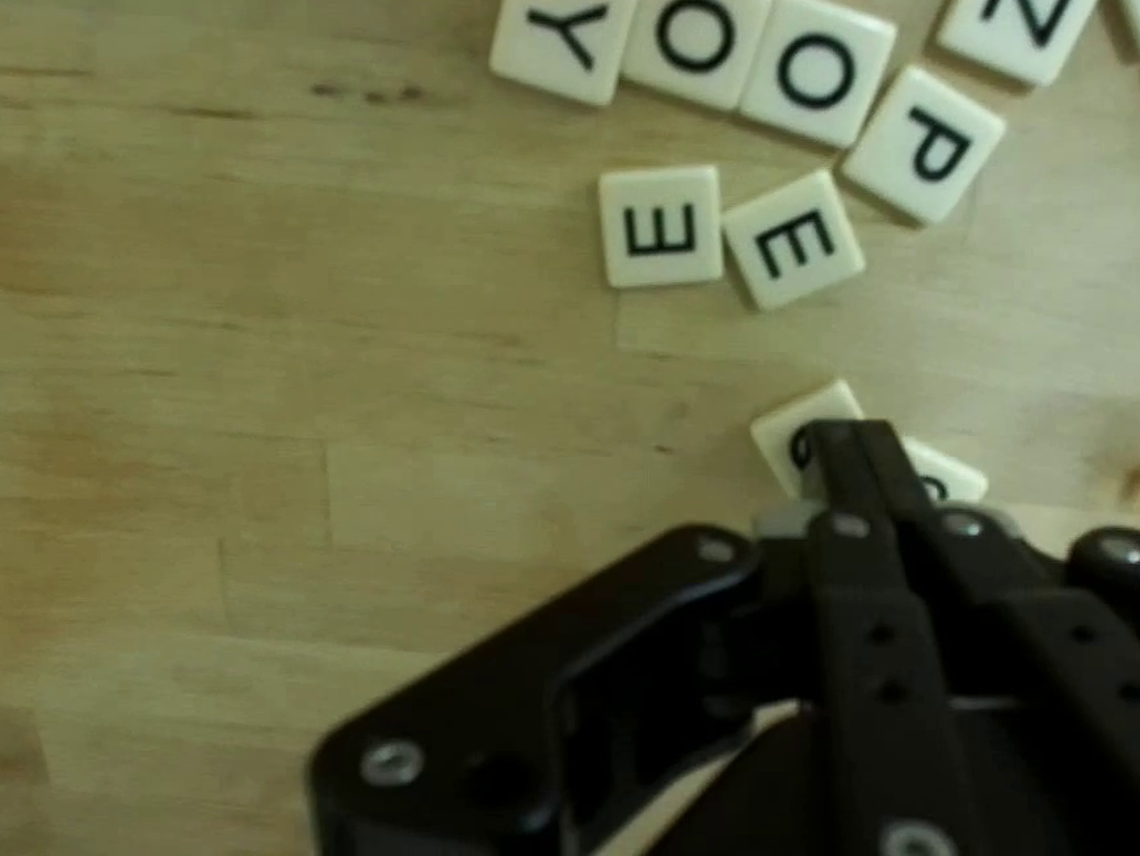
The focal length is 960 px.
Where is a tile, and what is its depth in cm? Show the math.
Location: (567, 4)
Endpoints: (501, 7), (626, 39)
Size in the image = √((626 − 501)² + (39 − 7)²) = 129 px
Physical size ≈ 1.9 cm
Distance from the camera = focal length × physical size ÷ size in the image = 960 × 1.9 ÷ 129 = 14.1 cm
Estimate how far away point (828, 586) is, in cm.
10.8
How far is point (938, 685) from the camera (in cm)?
8.9
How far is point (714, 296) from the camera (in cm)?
16.3
